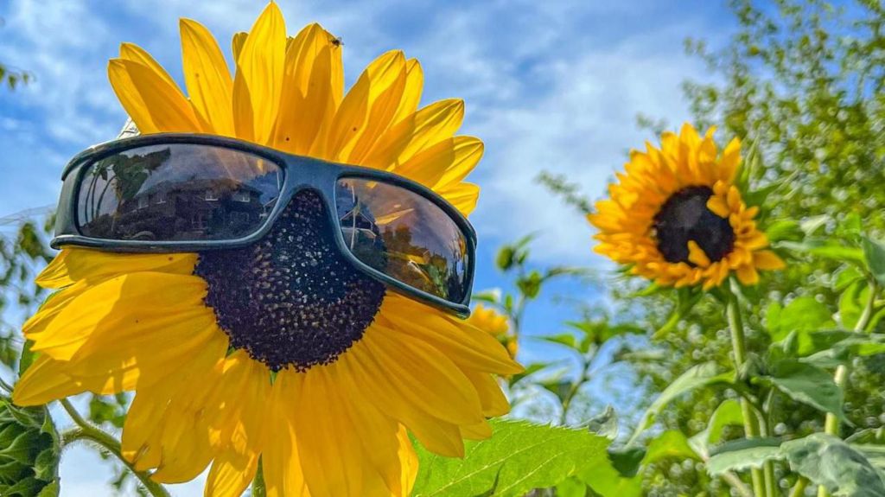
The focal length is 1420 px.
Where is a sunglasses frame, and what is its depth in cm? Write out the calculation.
Pixel: (290, 186)
Edges: (64, 179), (474, 235)
Apparent size = sqrt((474 - 64)^2 + (235 - 179)^2) = 414 px
Real size: about 14.1 cm
Distance = focal length * real size / apparent size = 1420 * 14.1 / 414 = 48.4 cm
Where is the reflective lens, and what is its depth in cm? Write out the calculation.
Pixel: (176, 194)
Edges: (77, 201), (281, 187)
Apparent size = sqrt((281 - 77)^2 + (201 - 187)^2) = 204 px
Real size: about 6.8 cm
Distance = focal length * real size / apparent size = 1420 * 6.8 / 204 = 47.3 cm
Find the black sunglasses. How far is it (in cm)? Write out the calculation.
Pixel: (253, 200)
Edges: (62, 176), (473, 243)
Apparent size = sqrt((473 - 62)^2 + (243 - 176)^2) = 416 px
Real size: about 14.0 cm
Distance = focal length * real size / apparent size = 1420 * 14.0 / 416 = 47.8 cm
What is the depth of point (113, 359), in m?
0.460
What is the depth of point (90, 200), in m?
0.468
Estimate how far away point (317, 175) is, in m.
0.487
